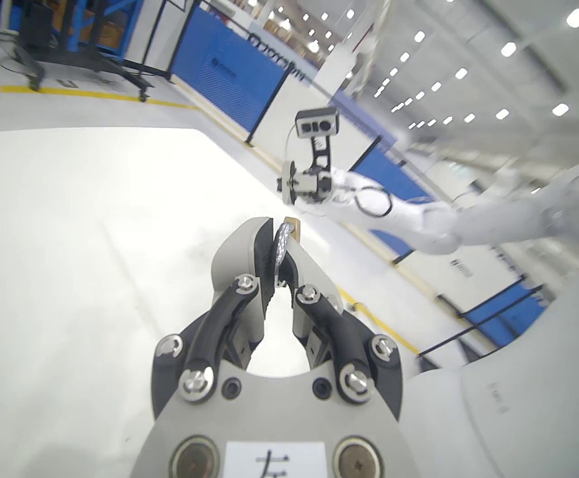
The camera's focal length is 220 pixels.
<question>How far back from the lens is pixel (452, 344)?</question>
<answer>The camera is 258.9 cm from pixel (452, 344).</answer>
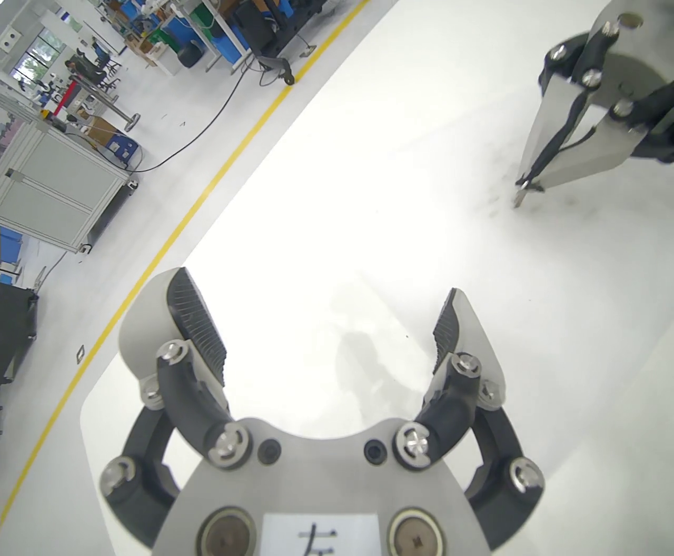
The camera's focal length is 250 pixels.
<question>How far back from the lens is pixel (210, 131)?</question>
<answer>The camera is 215.5 cm from pixel (210, 131).</answer>
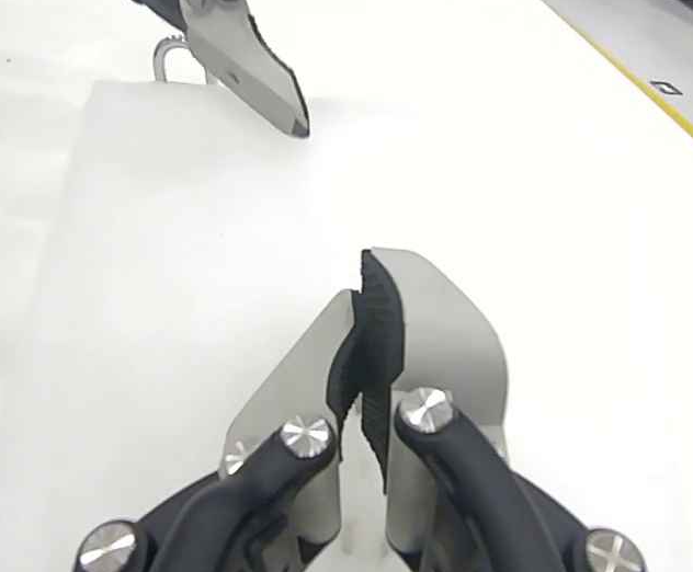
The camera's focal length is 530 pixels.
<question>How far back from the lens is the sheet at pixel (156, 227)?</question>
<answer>The camera is 27.6 cm from the sheet at pixel (156, 227).</answer>
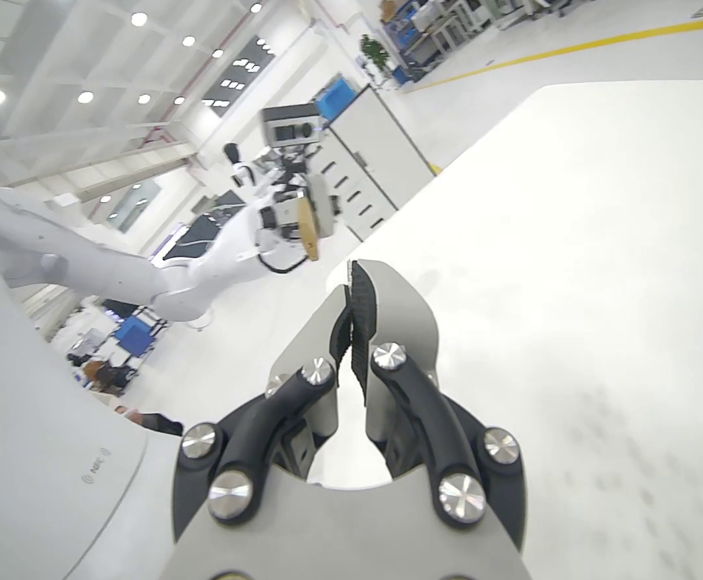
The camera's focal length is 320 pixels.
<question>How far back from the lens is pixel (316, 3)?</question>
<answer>The camera is 516.4 cm from pixel (316, 3).</answer>
